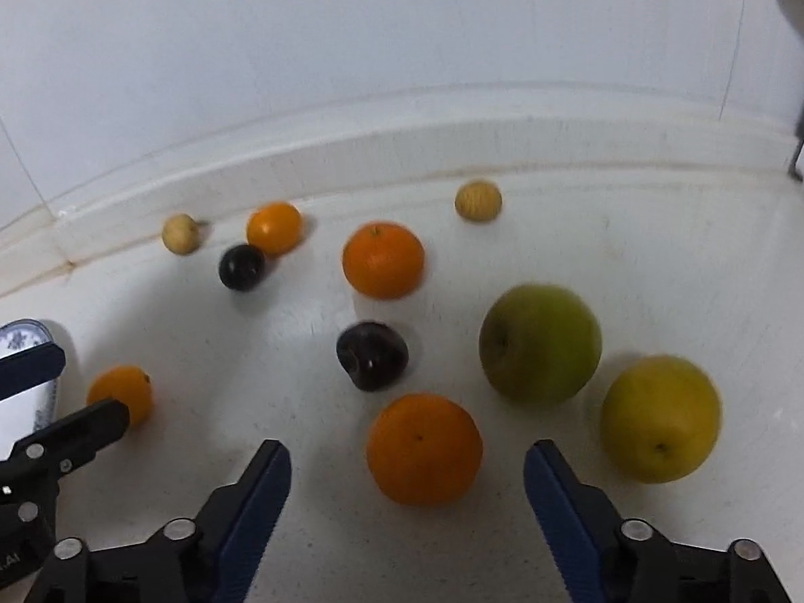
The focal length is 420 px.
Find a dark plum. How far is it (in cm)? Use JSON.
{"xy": [373, 354], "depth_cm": 16.7}
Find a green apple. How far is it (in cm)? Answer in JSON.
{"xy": [539, 344], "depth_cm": 14.1}
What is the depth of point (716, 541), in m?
0.121
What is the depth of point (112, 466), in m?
0.165
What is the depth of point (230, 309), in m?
0.222
